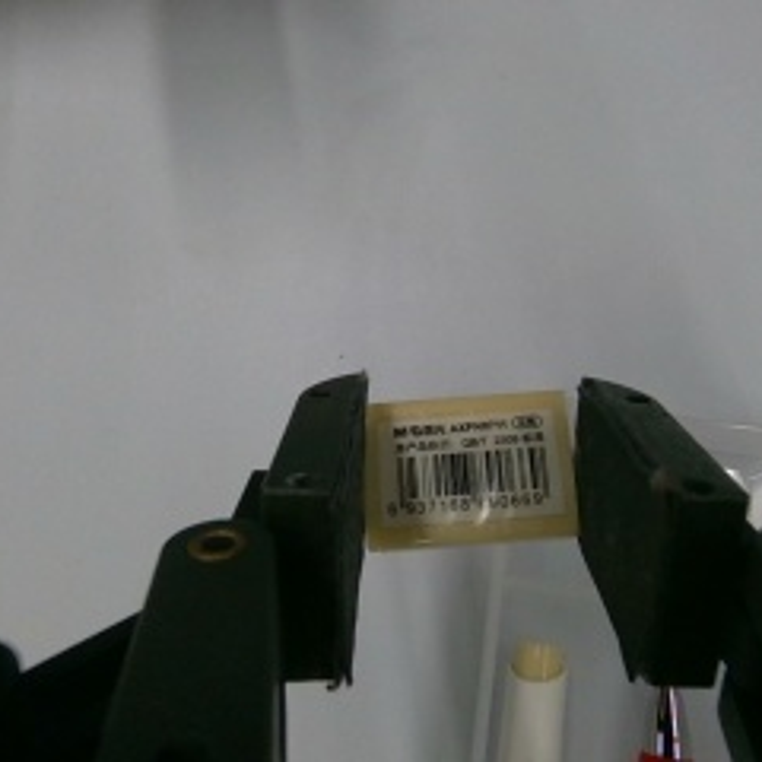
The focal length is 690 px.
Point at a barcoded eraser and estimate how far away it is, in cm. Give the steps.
Location: (468, 471)
Endpoints: (464, 399), (473, 545)
Apparent size = √((473 - 464)² + (545 - 399)²) = 146 px
Real size ≈ 2.0 cm
Depth = focal length · real size / apparent size = 690 · 2.0 / 146 = 9.5 cm
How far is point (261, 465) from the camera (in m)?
0.17
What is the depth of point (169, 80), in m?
0.22
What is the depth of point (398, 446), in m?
0.09
